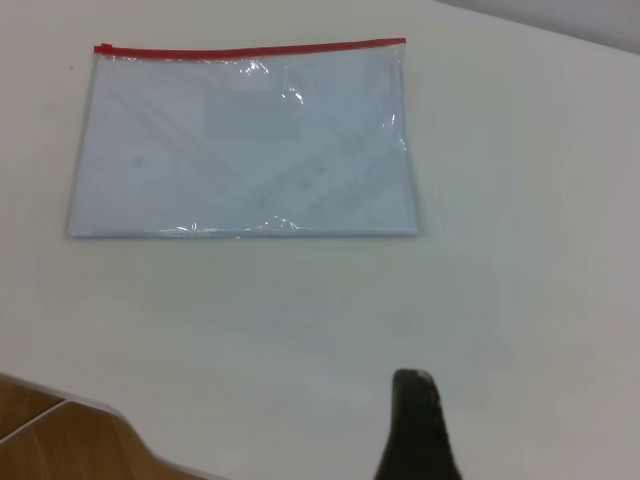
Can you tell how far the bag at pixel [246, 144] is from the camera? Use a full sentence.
The distance from the camera to the bag at pixel [246, 144] is 59.9 centimeters.

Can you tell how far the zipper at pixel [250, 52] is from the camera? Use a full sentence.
The distance from the camera to the zipper at pixel [250, 52] is 66.4 centimeters.

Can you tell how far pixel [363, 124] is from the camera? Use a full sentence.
The distance from the camera to pixel [363, 124] is 62.5 centimeters.

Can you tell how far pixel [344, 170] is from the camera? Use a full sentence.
The distance from the camera to pixel [344, 170] is 59.2 centimeters.

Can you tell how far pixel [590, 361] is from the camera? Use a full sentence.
The distance from the camera to pixel [590, 361] is 51.0 centimeters.

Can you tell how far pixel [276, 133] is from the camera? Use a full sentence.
The distance from the camera to pixel [276, 133] is 60.9 centimeters.

